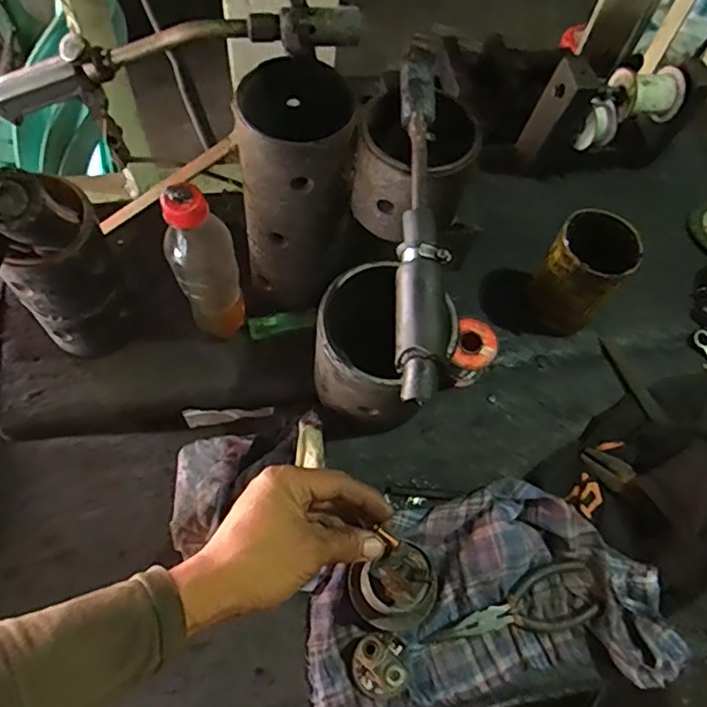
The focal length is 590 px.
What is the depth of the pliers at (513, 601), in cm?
50.2
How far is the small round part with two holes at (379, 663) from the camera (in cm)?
46.8
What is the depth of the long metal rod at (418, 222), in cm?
38.6
